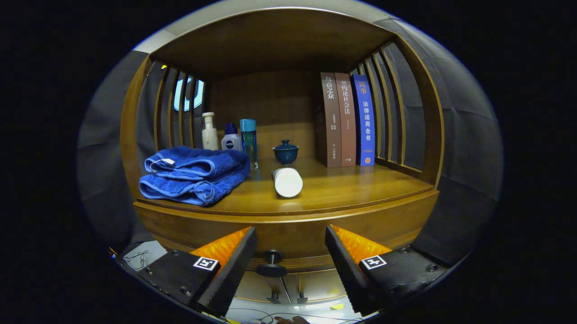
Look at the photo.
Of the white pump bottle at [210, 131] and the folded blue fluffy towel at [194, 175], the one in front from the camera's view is the folded blue fluffy towel.
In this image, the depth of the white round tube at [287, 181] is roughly 18.8 cm.
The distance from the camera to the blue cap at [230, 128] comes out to 36.5 cm.
